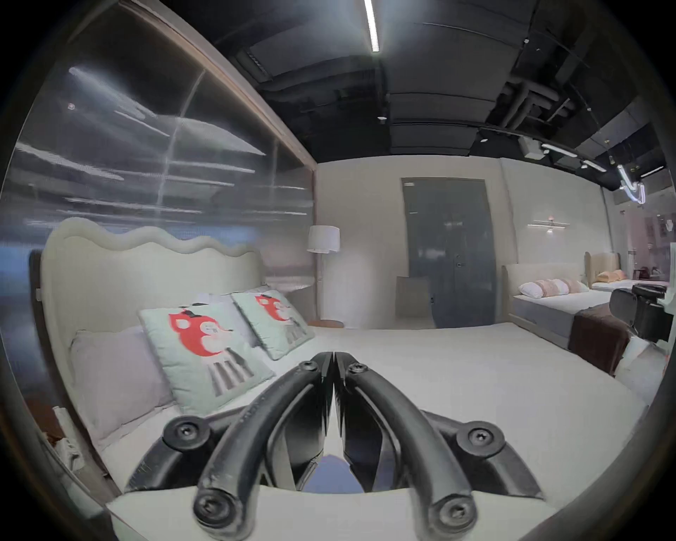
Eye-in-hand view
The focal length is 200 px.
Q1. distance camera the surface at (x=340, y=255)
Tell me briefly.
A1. From where the picture was taken, the surface at (x=340, y=255) is about 119.6in away.

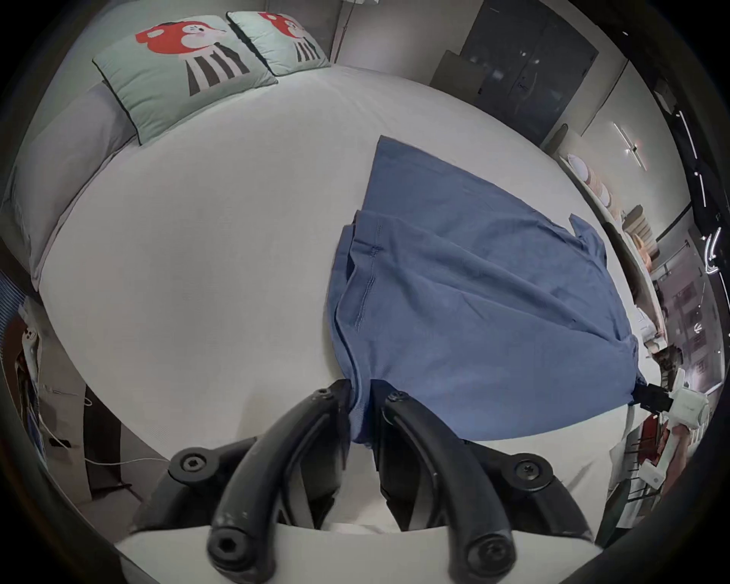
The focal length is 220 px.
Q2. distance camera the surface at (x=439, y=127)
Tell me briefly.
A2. From where the picture was taken, the surface at (x=439, y=127) is about 14.7in away.

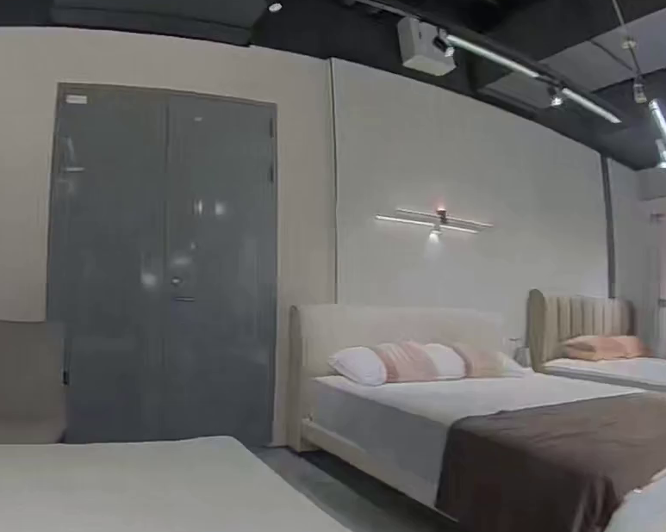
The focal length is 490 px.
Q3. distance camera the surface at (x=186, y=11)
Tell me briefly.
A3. From where the picture was taken, the surface at (x=186, y=11) is about 111.3in away.

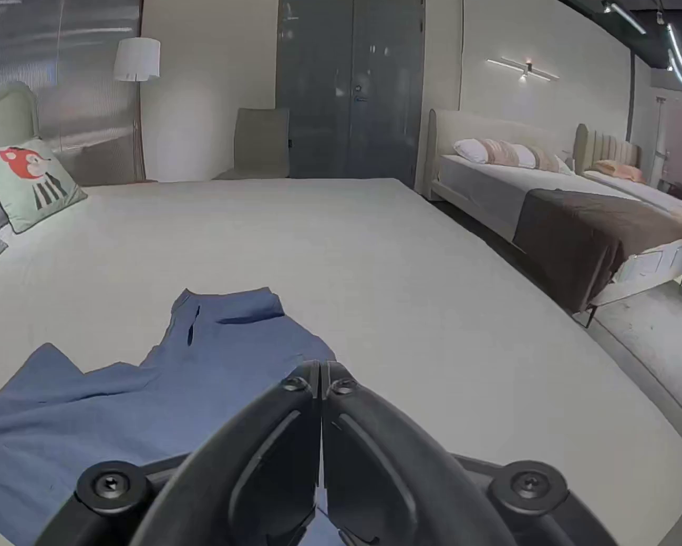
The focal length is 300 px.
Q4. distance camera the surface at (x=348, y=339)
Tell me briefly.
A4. From where the picture was taken, the surface at (x=348, y=339) is about 16.5in away.

